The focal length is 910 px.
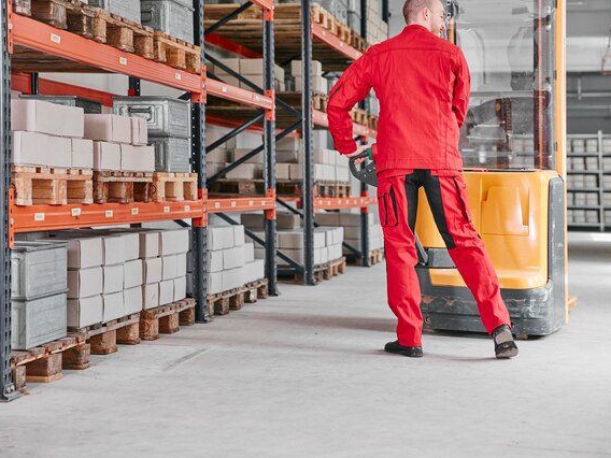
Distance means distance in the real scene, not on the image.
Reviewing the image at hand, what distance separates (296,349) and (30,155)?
2.39 m

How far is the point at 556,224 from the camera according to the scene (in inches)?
277

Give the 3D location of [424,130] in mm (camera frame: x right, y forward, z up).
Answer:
(782, 5969, 648)

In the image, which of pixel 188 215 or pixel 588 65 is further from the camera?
pixel 588 65

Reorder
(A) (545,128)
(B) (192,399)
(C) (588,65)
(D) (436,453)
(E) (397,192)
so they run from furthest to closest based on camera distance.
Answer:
(C) (588,65), (A) (545,128), (E) (397,192), (B) (192,399), (D) (436,453)

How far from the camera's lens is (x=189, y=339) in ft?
23.1

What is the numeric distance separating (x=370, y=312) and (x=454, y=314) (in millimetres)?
1701

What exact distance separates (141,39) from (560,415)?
13.3ft

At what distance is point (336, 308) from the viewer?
8.88 m

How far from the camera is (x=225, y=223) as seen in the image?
12469 mm

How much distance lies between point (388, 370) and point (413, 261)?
0.78m

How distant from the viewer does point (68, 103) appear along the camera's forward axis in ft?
20.8

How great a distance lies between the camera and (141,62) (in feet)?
21.8

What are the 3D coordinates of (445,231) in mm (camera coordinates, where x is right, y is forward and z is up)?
(943, 6090, -18)

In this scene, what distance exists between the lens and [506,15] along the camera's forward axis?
25.4 ft

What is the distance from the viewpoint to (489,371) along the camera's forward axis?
5.68 meters

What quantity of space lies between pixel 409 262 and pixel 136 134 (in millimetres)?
2152

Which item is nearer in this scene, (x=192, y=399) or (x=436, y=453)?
(x=436, y=453)

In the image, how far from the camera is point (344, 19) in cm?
1297

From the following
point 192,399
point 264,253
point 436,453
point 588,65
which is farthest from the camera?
point 588,65

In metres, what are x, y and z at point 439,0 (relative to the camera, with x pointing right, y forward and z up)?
(0.93, 6.27, 1.58)

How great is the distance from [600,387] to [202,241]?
384cm

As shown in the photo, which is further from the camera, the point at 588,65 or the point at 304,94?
the point at 588,65
